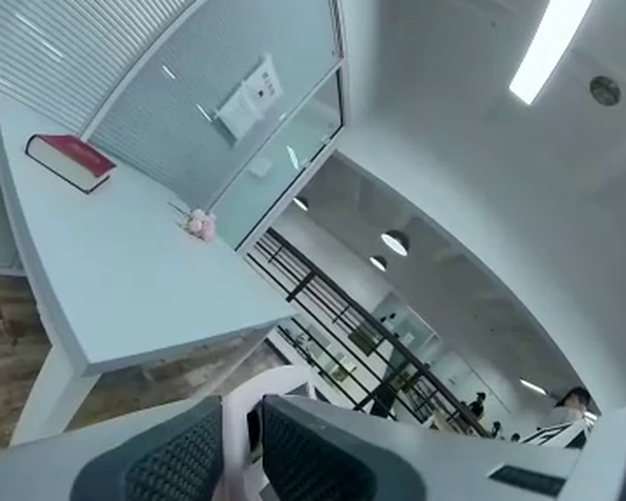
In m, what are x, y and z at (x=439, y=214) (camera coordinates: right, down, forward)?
(1.334, -0.380, 2.805)

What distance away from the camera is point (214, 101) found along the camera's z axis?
1319mm

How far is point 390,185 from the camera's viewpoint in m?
2.918

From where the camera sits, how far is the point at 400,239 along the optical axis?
4.403m

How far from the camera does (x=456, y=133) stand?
9.705 ft

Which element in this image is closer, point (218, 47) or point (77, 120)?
point (77, 120)

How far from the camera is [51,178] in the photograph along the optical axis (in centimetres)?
36.0

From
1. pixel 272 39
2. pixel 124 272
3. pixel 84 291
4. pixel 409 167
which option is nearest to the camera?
pixel 84 291

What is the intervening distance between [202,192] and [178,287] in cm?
148.2

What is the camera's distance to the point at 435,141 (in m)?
2.972

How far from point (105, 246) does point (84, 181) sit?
0.231 meters

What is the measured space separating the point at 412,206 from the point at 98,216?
2913 mm

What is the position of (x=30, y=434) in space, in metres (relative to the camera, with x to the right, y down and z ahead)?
(-0.404, 0.279, 0.189)

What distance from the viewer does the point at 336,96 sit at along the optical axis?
2.479 m

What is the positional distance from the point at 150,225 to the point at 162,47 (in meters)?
0.882

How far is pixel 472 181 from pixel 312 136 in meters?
1.801

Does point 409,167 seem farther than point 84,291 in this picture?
Yes

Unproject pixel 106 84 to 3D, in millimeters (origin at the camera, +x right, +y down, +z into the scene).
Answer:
(-774, -710, 761)

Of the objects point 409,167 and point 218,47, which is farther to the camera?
point 409,167

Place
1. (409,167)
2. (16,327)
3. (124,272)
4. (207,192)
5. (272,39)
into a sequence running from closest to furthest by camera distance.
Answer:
(124,272) → (16,327) → (272,39) → (207,192) → (409,167)

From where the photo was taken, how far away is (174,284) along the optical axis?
1.462 feet

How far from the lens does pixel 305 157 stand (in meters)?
2.816

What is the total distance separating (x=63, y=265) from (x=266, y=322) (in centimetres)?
55.8
